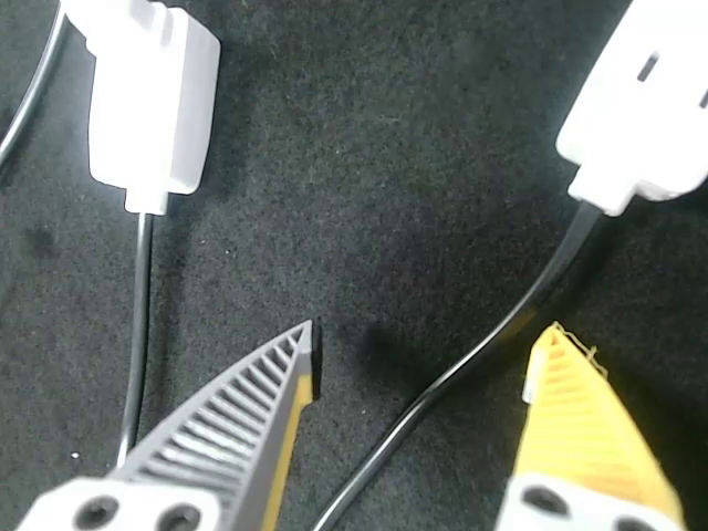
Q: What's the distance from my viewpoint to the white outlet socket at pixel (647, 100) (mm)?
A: About 98 mm.
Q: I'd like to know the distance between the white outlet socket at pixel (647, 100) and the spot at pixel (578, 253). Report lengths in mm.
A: 36 mm
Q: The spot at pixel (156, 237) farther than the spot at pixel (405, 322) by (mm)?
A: Depth difference is 28 mm.
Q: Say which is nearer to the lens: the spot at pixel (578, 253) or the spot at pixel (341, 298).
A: The nearer one is the spot at pixel (578, 253).
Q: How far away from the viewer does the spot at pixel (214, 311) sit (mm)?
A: 153 mm or so.
